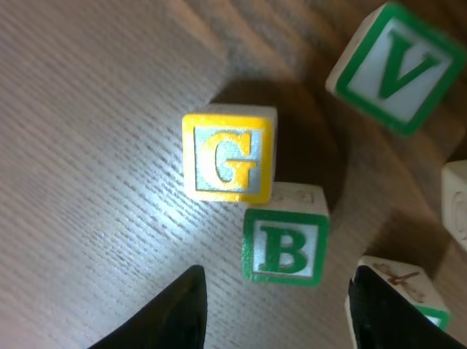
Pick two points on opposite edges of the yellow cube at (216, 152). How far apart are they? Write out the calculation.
Physical span ≈ 3.0 cm
Edge pixels: (184, 151), (274, 155)
Span in the image = √((274 − 184)² + (155 − 151)²) = 90 px
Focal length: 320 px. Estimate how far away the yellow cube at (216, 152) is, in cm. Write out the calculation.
Depth = focal length × physical span / span in the image = 320 × 3.0 / 90 = 10.7 cm
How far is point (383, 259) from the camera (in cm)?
15.1
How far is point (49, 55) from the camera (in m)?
0.132
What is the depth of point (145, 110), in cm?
13.7
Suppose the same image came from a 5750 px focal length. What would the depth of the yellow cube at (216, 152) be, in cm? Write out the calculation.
Depth = focal length × physical span / span in the image = 5750 × 3.0 / 90 = 191.7 cm
